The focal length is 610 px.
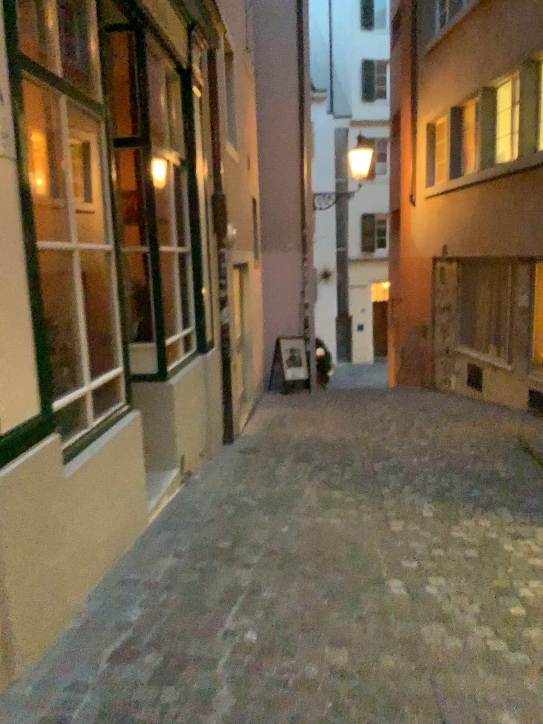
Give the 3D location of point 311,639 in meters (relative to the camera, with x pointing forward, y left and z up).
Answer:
(2.53, -0.17, -1.19)

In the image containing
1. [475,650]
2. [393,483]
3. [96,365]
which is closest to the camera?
[475,650]

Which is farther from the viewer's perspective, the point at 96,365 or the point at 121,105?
the point at 121,105

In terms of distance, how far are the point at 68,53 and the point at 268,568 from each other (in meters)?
3.07

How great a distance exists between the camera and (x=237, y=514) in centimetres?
412

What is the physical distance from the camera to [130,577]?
123 inches

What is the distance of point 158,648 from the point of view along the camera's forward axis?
8.00 feet

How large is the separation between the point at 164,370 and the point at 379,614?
273 centimetres

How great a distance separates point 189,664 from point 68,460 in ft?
3.34

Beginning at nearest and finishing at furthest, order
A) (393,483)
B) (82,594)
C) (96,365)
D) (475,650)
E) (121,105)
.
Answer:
(475,650), (82,594), (96,365), (121,105), (393,483)

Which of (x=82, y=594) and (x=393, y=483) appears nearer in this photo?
(x=82, y=594)

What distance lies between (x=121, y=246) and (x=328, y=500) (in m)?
2.36

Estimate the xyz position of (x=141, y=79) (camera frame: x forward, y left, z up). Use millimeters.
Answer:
(4371, 929, 1981)

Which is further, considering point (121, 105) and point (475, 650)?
point (121, 105)

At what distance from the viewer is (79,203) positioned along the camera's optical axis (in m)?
3.54

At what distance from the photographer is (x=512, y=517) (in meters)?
4.11

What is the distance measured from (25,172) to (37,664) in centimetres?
192

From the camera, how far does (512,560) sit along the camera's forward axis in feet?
11.1

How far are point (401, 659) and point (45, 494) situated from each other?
156 cm

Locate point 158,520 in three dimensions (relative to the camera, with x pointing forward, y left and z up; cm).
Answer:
(399, 74, -110)

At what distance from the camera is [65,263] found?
3.28 meters

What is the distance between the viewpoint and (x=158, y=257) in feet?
15.4

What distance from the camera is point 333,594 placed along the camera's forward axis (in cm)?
295
